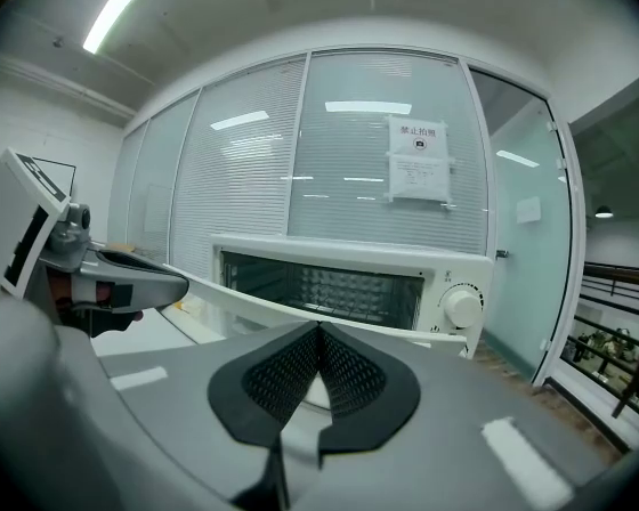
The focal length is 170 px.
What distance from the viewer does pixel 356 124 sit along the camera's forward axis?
75.6 cm

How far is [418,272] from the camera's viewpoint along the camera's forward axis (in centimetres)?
17.2

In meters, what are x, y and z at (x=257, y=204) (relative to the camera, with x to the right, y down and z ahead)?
(-0.360, -0.289, 0.929)

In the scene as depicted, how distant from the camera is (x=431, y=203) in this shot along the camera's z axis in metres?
0.721

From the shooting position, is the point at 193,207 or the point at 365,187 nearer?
the point at 365,187

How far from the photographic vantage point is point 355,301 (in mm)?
446

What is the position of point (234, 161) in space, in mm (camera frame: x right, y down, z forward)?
(-553, -595, 940)

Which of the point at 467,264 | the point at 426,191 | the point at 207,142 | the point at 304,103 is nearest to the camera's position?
the point at 467,264

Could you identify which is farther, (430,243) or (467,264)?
(430,243)

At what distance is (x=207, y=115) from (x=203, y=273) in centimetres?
124.9

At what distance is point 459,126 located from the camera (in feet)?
2.025

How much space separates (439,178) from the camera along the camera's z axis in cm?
68.8

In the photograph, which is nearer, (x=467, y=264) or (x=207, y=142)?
(x=467, y=264)

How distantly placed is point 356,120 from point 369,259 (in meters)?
0.937

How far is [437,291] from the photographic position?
0.163m

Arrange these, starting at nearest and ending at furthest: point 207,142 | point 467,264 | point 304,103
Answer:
point 467,264
point 304,103
point 207,142

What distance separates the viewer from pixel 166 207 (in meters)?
1.134

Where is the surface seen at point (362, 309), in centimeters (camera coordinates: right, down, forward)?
(11.3, 14.5, 44.3)

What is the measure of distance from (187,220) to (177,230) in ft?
0.511

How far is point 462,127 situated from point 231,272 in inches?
48.61

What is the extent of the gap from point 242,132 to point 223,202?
1.588 ft

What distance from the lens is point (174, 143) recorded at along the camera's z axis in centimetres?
107.9

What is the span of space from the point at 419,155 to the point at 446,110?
1.252 feet
